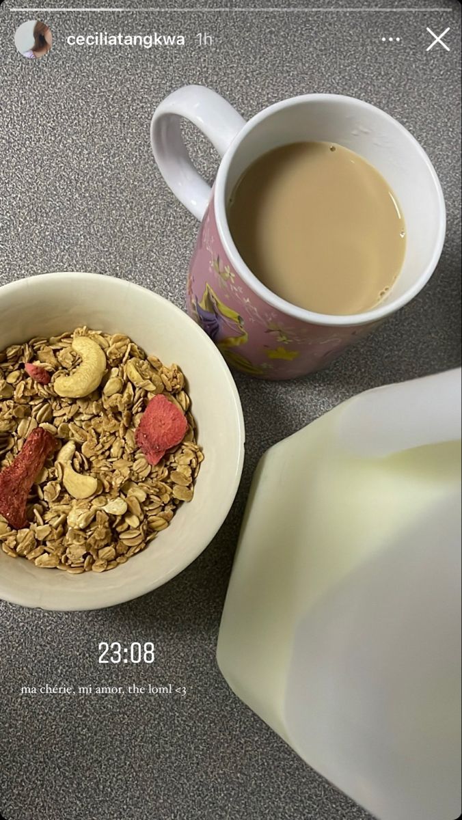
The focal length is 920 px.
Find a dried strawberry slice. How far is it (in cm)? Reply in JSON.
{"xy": [160, 428], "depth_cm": 35.8}
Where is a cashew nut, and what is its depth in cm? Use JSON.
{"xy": [83, 370], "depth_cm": 35.8}
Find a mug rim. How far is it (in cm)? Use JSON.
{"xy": [262, 287], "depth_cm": 31.7}
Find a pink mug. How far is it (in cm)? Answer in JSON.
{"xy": [217, 257], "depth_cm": 33.1}
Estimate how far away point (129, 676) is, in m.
0.405
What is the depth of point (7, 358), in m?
0.364
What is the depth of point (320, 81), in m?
0.455
